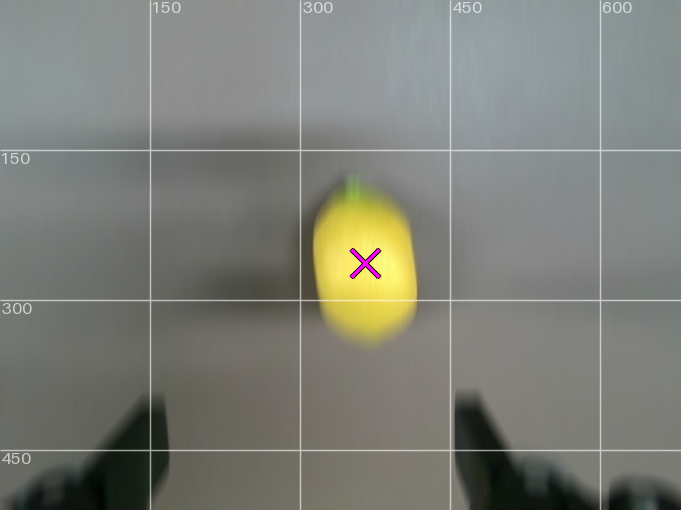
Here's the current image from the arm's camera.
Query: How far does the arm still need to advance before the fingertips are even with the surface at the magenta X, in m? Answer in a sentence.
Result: I'd say 0.103m.
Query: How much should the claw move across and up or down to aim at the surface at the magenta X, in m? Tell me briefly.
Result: Roughly 0.023m to the right and 0.030m up.
